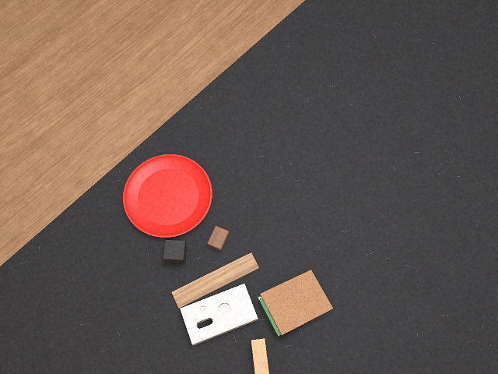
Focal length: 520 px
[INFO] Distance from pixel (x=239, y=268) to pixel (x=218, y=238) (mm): 67
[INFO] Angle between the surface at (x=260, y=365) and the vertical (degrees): 90
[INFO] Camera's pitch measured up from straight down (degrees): 22
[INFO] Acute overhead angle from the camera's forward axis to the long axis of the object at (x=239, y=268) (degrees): 63
